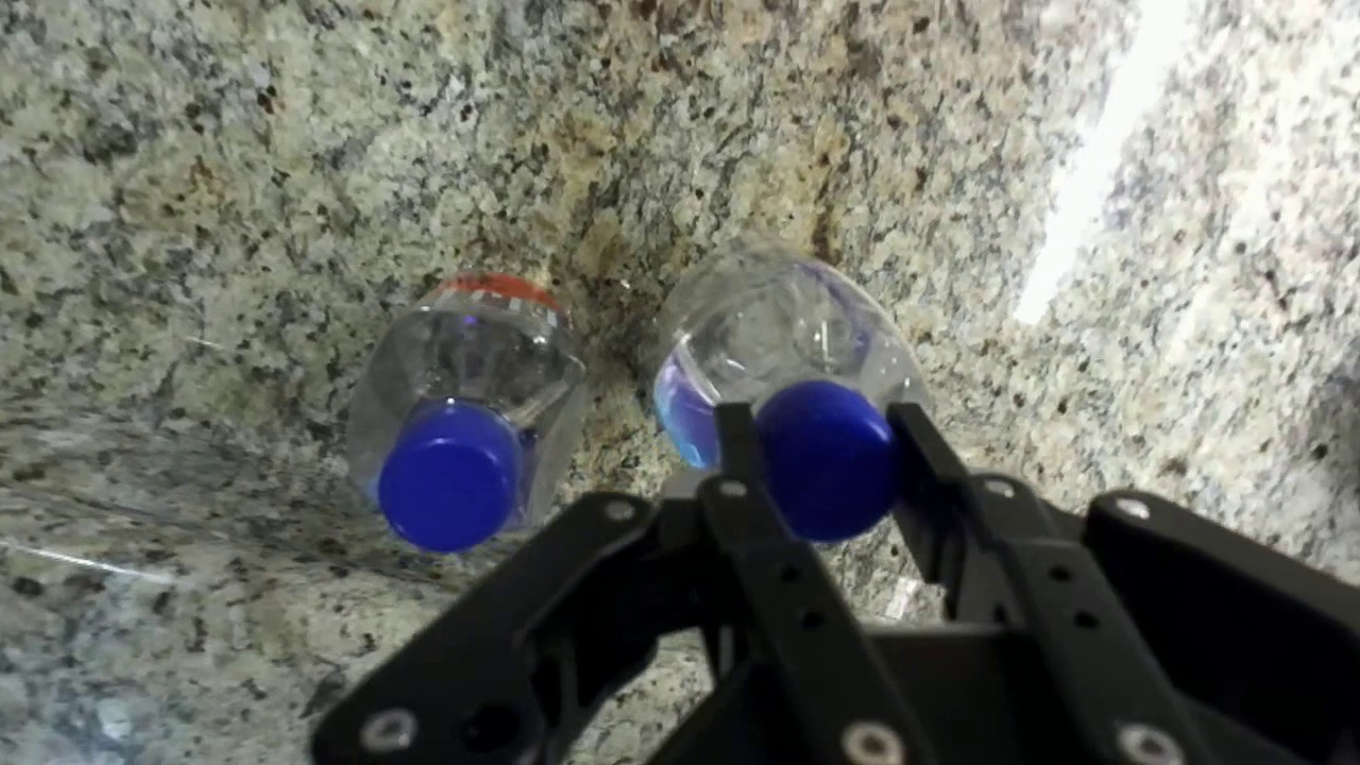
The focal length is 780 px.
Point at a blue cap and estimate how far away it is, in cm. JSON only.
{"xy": [451, 469], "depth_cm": 17.1}
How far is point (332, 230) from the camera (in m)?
0.323
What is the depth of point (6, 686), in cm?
23.0
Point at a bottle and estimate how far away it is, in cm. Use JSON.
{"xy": [470, 391], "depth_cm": 20.4}
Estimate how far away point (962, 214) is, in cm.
36.7
